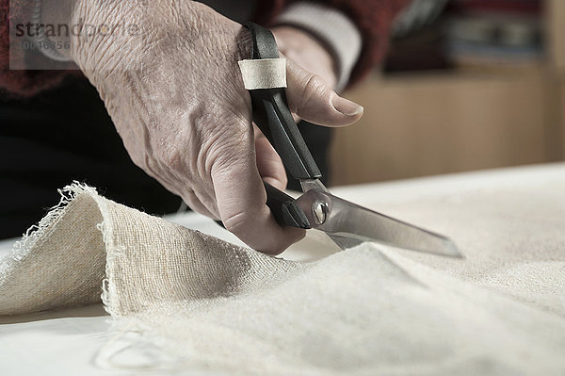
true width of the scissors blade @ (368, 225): 0.021 m
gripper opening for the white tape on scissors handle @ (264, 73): 0.020 m
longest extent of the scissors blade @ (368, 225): 0.107 m
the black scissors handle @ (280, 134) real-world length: 0.139 m
